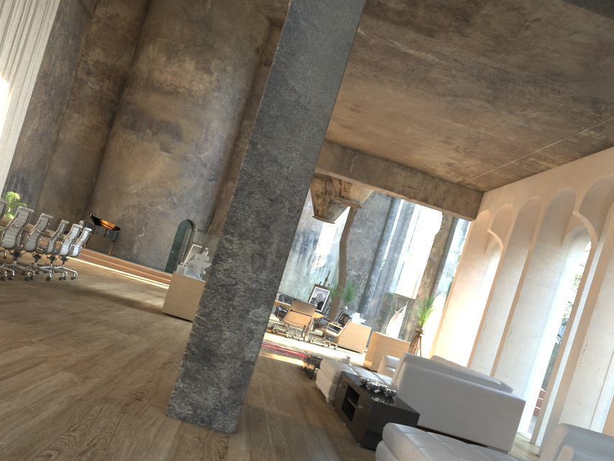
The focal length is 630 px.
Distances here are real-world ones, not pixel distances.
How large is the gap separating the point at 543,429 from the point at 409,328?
52.1 meters

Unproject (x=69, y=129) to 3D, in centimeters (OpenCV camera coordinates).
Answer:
(-922, -388, 2501)

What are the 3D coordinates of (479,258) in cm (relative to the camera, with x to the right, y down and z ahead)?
(330, 54, 1209)

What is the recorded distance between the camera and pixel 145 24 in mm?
26511

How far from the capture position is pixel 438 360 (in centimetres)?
868

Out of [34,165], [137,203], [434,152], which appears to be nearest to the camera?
[434,152]

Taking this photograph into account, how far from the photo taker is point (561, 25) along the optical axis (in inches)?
179

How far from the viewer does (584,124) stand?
299 inches

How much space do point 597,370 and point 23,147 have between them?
20.0m

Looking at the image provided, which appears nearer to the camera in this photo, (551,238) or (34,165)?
(551,238)

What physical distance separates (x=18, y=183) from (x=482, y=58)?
63.7ft

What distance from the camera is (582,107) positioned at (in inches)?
283

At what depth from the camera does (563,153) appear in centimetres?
874

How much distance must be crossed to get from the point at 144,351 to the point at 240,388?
244 centimetres

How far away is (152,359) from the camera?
5.68 metres

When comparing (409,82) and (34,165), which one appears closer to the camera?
(409,82)

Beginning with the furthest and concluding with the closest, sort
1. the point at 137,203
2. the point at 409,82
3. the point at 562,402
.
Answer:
the point at 137,203 → the point at 409,82 → the point at 562,402

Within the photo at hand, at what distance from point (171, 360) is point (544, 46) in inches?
163

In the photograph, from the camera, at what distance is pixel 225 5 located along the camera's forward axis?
84.4 ft

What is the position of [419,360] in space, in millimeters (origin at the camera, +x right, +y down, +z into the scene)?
(1173, 1355, 6459)

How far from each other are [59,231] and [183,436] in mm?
7754

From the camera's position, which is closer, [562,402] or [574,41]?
[574,41]

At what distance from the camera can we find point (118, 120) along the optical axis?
1022 inches
